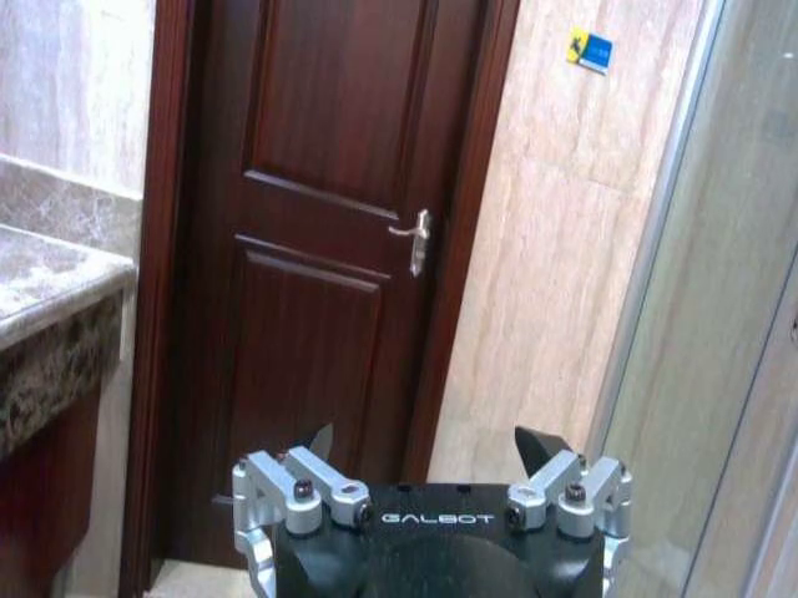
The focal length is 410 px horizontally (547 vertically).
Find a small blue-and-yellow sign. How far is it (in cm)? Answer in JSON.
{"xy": [589, 50], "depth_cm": 111.3}
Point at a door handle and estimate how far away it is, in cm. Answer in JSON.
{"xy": [419, 233], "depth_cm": 121.8}
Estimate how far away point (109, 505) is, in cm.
116.6
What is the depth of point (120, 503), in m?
1.17
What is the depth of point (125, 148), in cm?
101.4
